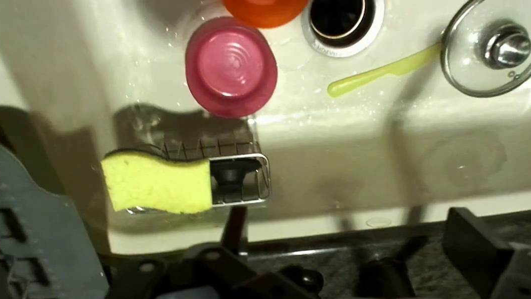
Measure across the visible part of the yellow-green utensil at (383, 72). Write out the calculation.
Physical span ≈ 16.6 cm
Edge pixels: (327, 94), (439, 51)
Apparent span = √((439 - 327)² + (94 - 51)²) = 120 px
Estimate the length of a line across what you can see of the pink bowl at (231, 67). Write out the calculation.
Physical span ≈ 11.7 cm
Edge pixels: (185, 67), (277, 67)
Apparent span = 277 - 185 = 92 px
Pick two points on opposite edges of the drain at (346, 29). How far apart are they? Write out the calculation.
Physical span ≈ 10.4 cm
Edge pixels: (303, 29), (380, 29)
Apparent span = 380 - 303 = 77 px
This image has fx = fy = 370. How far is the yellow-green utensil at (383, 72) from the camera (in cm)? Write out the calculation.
Distance from the camera = focal length × physical span / apparent span = 370 × 16.6 / 120 = 51.2 cm
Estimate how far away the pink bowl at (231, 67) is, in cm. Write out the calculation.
Distance from the camera = focal length × physical span / apparent span = 370 × 11.7 / 92 = 47.1 cm
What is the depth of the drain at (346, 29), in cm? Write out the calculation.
Distance from the camera = focal length × physical span / apparent span = 370 × 10.4 / 77 = 50.0 cm
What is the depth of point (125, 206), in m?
0.410
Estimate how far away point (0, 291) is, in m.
0.288
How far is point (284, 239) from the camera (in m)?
0.432
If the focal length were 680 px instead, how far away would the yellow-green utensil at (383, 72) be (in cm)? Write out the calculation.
Distance from the camera = focal length × physical span / apparent span = 680 × 16.6 / 120 = 94.1 cm
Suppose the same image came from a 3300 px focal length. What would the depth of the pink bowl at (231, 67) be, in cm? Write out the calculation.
Distance from the camera = focal length × physical span / apparent span = 3300 × 11.7 / 92 = 419.7 cm
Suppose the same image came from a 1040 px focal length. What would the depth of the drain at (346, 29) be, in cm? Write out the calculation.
Distance from the camera = focal length × physical span / apparent span = 1040 × 10.4 / 77 = 140.5 cm
